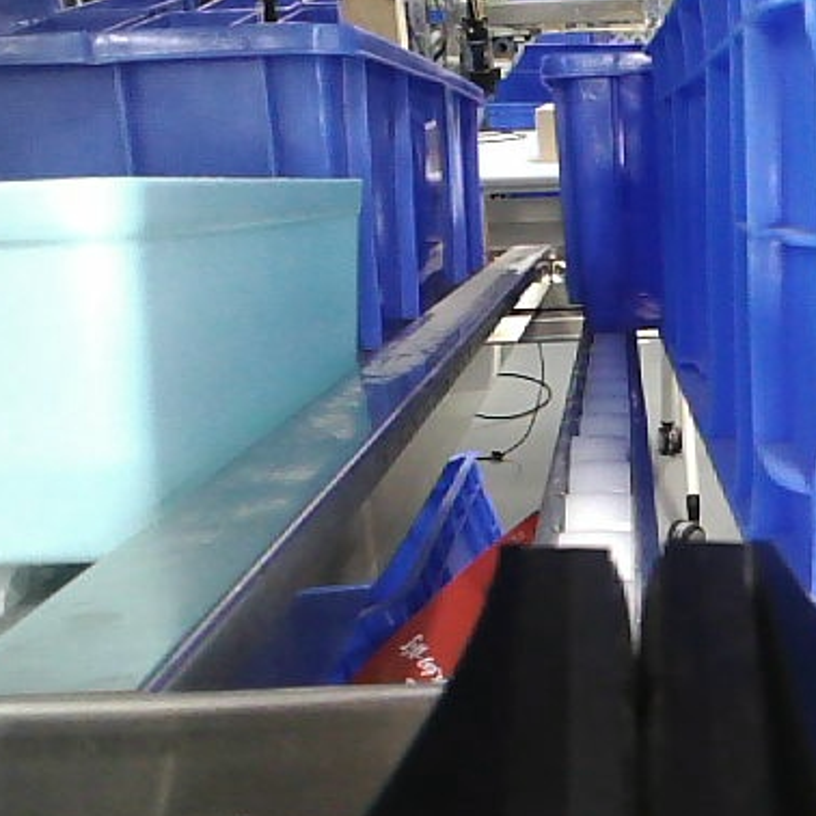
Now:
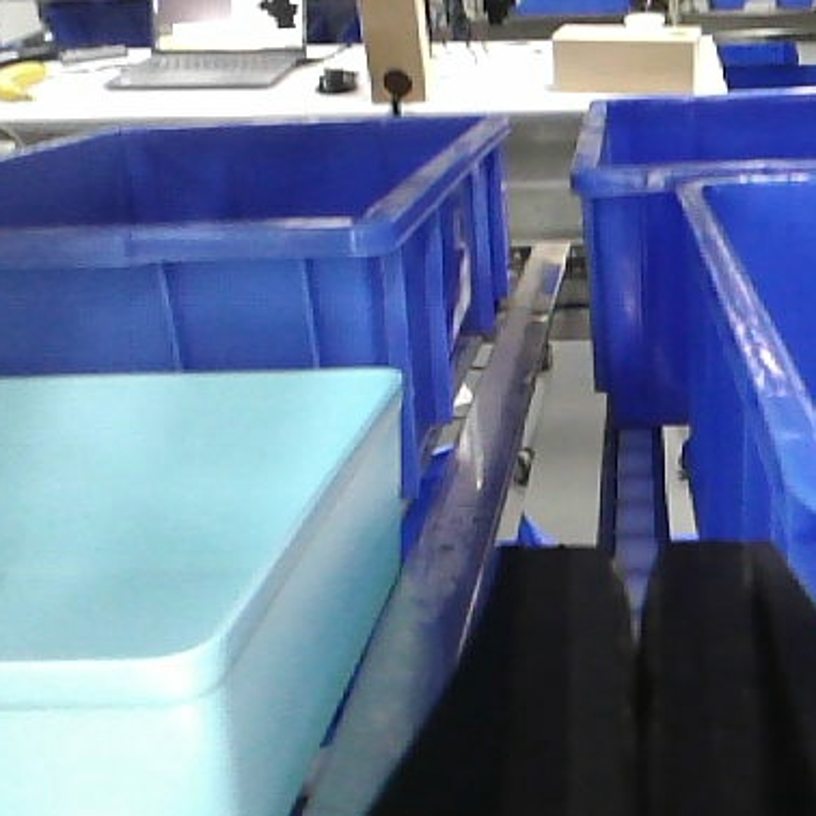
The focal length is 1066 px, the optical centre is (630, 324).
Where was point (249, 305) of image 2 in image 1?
[208, 116]
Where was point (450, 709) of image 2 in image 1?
on the gripper
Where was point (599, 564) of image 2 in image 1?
on the gripper
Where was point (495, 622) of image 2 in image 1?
on the gripper
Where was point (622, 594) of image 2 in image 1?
on the gripper
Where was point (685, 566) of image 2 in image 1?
on the gripper
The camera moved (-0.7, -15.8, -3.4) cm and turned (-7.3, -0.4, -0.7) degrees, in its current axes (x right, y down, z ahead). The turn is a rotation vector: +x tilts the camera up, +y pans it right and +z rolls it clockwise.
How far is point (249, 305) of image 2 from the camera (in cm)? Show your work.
Same point in image 1: (208, 116)
Lens distortion: small
Without the rotation = (208, 116) rotated by (7.3, 0.4, 0.7) degrees = (206, -34)
Parallax in y = -34 - 305 = -339 px
Pixels from centre = -34 - 324 = -358 px
Depth = (focal length * move down - pixels from centre * move ahead) / parallax = (1066 * (-15.8) - (-358) * (-3.4)) / (-339) = (-16842.8 - 1217.2) / (-339) = -18060 / (-339) = 53.3 cm
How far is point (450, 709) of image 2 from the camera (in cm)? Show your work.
Same point in image 1: it moves with the camera, so can't triangulate
Depth by eye ~ 9.0 cm
